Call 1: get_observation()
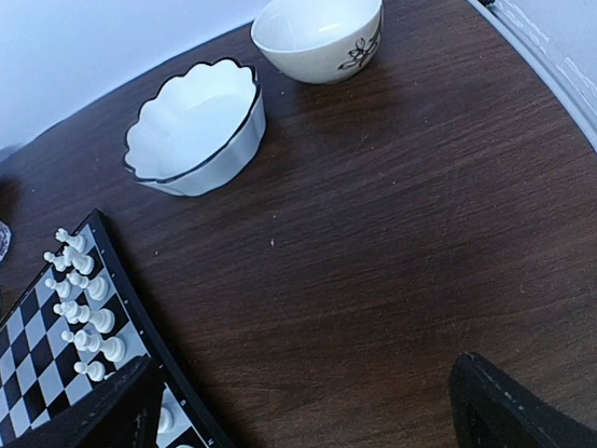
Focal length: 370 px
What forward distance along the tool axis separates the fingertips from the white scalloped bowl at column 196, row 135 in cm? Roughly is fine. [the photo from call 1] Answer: 27 centimetres.
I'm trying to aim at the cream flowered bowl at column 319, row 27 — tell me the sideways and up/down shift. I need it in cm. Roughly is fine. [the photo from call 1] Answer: Right 2 centimetres, up 9 centimetres.
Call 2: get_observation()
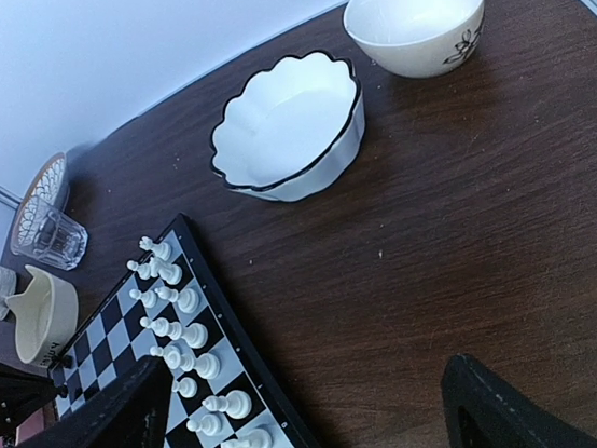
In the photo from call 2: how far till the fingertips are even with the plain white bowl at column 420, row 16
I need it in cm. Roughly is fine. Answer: 27 centimetres.
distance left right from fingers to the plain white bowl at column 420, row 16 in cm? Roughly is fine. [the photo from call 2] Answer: Right 10 centimetres.
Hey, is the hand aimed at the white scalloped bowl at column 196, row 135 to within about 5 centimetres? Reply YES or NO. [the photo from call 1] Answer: NO.
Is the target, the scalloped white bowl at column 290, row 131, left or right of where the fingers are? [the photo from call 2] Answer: Left.
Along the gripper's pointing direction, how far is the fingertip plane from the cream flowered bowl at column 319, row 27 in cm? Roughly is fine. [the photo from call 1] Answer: 30 centimetres.
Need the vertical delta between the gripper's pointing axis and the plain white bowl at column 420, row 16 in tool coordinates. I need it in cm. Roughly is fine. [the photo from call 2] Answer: Up 11 centimetres.
